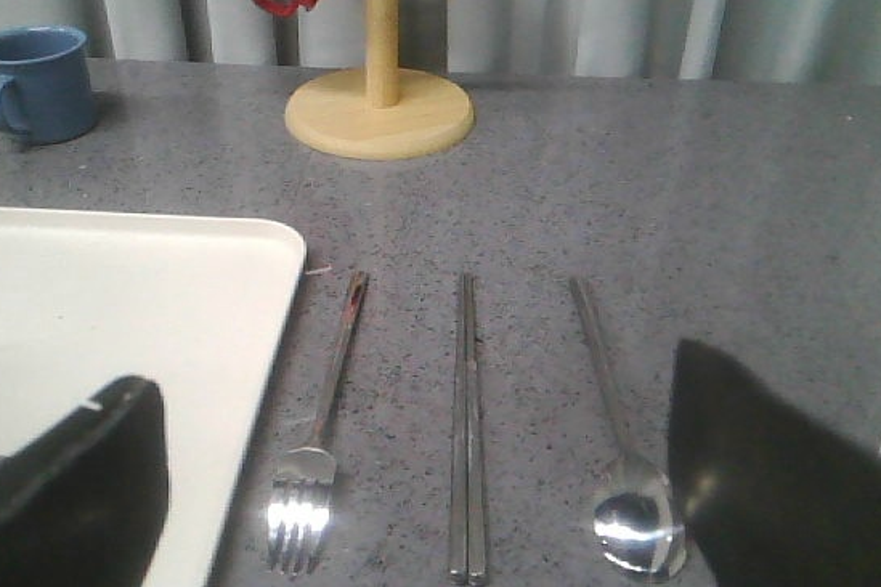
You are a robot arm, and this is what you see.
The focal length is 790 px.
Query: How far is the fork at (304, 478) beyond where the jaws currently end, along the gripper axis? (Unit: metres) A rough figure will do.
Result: 0.18
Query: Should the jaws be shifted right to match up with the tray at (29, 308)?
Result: No
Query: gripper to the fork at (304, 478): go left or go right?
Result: left
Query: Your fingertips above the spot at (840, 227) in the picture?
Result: No
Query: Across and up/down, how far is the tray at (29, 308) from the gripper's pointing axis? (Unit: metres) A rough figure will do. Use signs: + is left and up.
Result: [0.21, -0.13]
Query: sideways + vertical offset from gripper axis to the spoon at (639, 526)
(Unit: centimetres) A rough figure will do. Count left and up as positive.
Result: [-9, -16]
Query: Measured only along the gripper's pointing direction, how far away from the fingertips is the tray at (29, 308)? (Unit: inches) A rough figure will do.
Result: 11
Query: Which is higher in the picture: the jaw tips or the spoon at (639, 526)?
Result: The jaw tips
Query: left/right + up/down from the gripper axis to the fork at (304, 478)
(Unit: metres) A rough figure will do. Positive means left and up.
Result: [0.05, -0.15]
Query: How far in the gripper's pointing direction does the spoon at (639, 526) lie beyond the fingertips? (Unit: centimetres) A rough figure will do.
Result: 16
